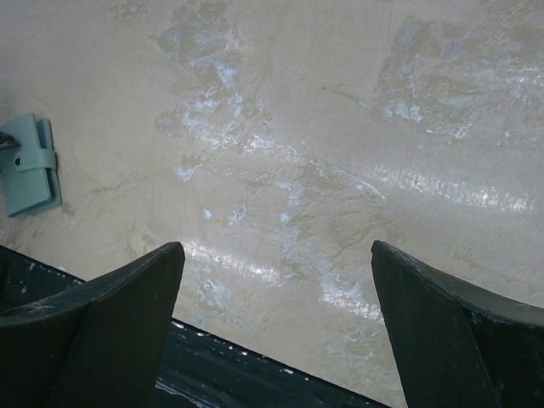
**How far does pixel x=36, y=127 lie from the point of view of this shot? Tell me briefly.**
I'd estimate 37.6 cm.

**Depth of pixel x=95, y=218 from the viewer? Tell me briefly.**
That's 36.1 cm.

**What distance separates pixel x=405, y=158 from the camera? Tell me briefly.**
Roughly 25.6 cm from the viewpoint.

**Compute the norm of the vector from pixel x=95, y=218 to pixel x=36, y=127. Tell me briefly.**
13.0 cm

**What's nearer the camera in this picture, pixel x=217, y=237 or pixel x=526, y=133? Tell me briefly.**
Pixel x=526, y=133, I think.

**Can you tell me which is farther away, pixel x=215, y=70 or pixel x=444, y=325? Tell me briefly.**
It's pixel x=215, y=70.

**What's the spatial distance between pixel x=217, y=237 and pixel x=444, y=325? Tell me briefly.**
The distance is about 24.7 cm.

